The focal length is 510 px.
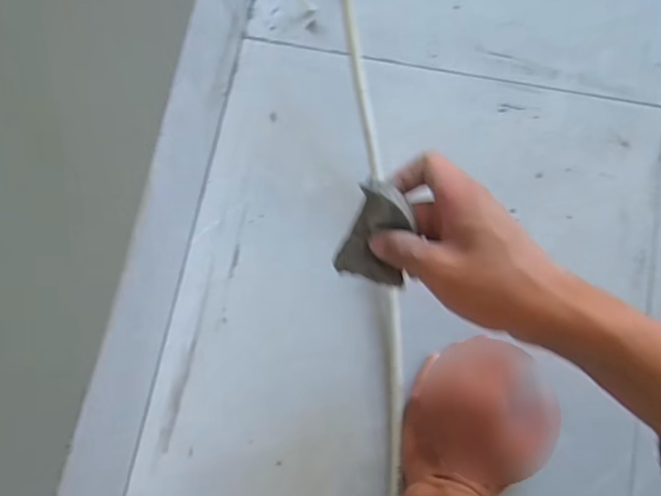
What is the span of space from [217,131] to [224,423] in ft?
0.85

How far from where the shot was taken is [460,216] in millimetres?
282

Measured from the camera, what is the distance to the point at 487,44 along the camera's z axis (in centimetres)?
47.2

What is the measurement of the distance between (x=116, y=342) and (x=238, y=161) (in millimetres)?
188

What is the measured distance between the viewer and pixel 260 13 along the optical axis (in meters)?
0.50

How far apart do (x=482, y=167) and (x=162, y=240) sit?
0.961 feet

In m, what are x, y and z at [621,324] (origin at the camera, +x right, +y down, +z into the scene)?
(0.144, 0.038, 0.241)

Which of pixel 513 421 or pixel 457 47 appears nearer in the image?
pixel 513 421

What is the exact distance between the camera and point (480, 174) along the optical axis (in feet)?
1.49

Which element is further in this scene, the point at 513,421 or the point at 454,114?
the point at 454,114

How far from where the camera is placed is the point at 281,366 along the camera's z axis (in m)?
0.44

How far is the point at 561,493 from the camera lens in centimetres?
39.8

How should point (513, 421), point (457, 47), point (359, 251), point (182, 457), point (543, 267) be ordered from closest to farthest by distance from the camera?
point (543, 267) < point (359, 251) < point (513, 421) < point (182, 457) < point (457, 47)

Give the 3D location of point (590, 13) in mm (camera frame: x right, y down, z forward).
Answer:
(250, -226, 470)

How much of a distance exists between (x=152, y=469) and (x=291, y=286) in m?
0.19

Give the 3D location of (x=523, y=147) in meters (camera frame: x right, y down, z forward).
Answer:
(0.176, -0.092, 0.451)

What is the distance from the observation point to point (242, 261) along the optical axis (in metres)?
0.46

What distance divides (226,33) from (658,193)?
41.1cm

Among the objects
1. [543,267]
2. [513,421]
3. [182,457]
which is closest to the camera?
[543,267]

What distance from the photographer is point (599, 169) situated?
1.441ft

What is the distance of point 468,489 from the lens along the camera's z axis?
361 millimetres

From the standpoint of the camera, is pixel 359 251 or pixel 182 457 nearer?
pixel 359 251

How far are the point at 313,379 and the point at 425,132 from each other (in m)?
0.24
